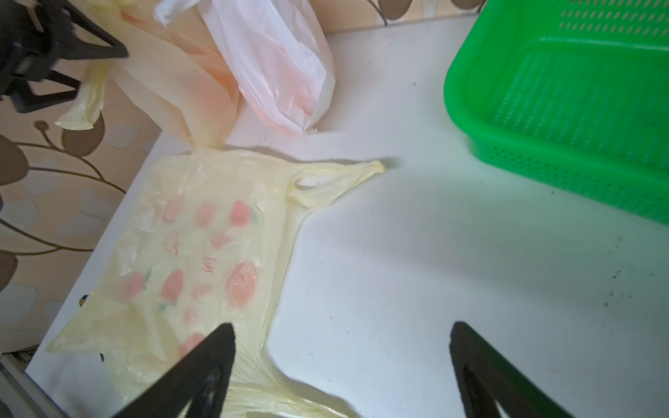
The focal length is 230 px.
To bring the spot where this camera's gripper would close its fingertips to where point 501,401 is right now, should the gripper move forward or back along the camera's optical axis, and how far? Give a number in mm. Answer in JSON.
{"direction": "back", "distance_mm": 27}

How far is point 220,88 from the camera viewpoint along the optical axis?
16.83 inches

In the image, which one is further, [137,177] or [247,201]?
[137,177]

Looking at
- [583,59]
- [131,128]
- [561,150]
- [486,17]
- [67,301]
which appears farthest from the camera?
[131,128]

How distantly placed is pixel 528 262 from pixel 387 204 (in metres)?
0.158

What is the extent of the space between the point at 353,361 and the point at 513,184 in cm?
26.1

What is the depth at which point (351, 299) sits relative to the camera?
27.9 cm

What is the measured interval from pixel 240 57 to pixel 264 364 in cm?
36.2

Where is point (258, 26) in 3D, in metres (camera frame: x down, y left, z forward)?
(-0.212, 0.104, 0.298)

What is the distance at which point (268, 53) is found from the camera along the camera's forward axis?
0.310 metres

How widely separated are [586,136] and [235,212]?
0.474 meters

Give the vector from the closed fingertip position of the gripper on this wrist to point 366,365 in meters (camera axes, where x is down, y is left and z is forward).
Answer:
(0.109, -0.027, 0.154)

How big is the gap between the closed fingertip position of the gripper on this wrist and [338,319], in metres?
0.195

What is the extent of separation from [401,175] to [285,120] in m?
0.178

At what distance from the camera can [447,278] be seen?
0.256 metres

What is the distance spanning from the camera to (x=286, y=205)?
1.177 ft

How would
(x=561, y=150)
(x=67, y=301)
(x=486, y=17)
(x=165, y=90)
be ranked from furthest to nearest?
(x=67, y=301) > (x=165, y=90) > (x=486, y=17) > (x=561, y=150)

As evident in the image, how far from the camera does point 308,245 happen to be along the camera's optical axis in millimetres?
323

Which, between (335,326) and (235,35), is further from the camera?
(235,35)

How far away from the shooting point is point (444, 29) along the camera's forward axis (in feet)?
1.306

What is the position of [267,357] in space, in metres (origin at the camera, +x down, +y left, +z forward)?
(0.173, 0.088, 0.284)

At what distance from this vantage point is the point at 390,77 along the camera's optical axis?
394 mm

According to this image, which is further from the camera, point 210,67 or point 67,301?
point 67,301

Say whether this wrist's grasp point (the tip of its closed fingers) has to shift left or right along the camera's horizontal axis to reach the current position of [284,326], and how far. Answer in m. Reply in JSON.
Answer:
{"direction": "left", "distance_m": 0.069}

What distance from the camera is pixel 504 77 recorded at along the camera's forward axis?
32.1 centimetres

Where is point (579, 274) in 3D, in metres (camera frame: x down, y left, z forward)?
(0.063, -0.229, 0.223)

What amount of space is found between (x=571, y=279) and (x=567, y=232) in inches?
1.74
